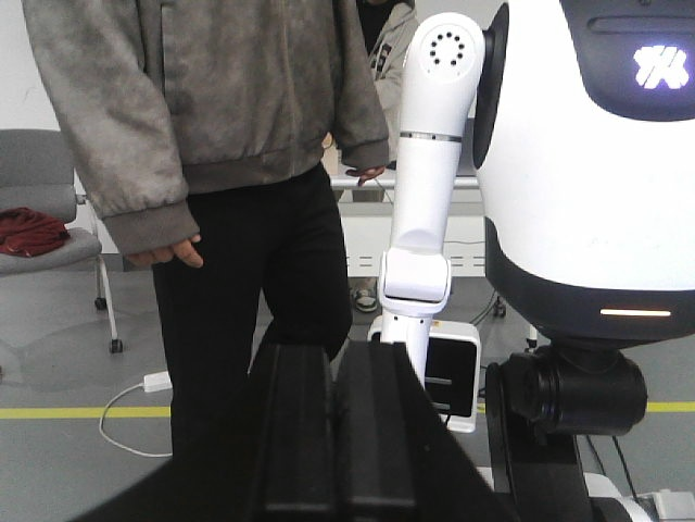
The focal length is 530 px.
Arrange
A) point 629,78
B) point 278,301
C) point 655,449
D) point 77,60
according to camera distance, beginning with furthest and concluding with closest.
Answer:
point 655,449
point 278,301
point 77,60
point 629,78

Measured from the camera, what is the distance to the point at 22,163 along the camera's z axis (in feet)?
8.14

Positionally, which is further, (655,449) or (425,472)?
(655,449)

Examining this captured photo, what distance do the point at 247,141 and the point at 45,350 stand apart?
202.3 cm

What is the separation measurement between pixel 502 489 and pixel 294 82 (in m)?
0.78

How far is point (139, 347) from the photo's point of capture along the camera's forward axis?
2.42 m

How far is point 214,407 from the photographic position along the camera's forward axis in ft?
3.37

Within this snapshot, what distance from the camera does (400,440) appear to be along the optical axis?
84 mm

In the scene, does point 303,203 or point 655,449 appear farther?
point 655,449

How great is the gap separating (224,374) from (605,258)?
2.390 feet

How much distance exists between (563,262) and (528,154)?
0.431ft

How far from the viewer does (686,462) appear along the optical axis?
5.419 feet

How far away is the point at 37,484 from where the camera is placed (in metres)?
1.57

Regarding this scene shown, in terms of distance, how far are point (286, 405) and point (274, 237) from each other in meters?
0.93

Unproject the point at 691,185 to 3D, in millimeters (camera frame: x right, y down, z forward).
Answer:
(389, -57, 588)

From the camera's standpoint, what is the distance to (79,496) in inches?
60.18

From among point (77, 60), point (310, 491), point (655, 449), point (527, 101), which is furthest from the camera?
point (655, 449)

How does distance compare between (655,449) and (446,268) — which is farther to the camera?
(655,449)

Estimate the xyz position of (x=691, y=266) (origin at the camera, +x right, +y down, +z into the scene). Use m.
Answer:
(0.402, 0.033, 0.608)

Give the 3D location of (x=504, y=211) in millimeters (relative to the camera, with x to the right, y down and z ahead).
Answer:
(214, -33, 677)

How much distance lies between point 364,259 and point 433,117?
5.148 ft

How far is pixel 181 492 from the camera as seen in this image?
6.8cm

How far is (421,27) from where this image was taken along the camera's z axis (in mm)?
646
